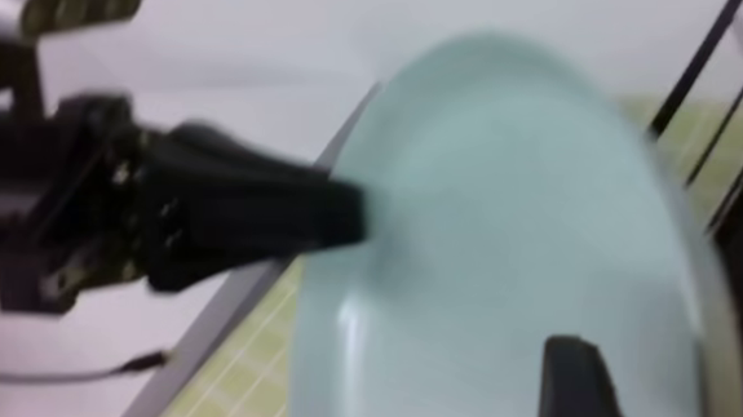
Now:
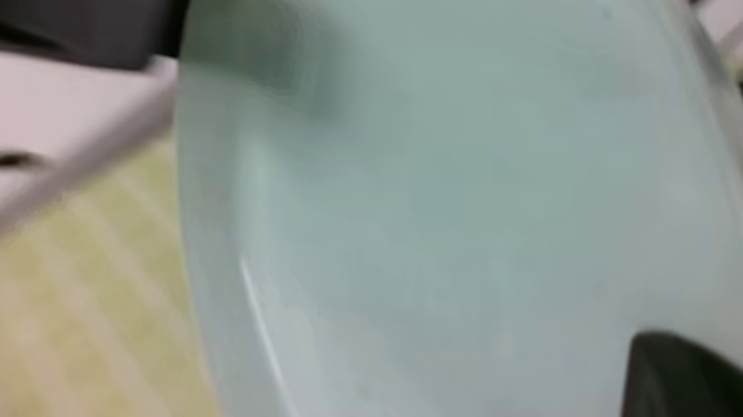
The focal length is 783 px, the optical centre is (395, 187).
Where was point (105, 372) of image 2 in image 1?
out of view
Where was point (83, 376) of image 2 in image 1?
out of view
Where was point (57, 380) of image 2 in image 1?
out of view
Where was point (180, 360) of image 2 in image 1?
out of view
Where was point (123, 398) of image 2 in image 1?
out of view
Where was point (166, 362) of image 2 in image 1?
out of view
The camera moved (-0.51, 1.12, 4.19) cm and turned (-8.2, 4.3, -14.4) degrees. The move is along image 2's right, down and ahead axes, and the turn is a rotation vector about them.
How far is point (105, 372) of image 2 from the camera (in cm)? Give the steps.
In image 1: out of view, so can't triangulate
Depth by eye: about 54.6 cm
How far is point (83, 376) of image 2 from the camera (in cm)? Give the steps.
In image 1: out of view, so can't triangulate
Depth by eye: about 54.8 cm
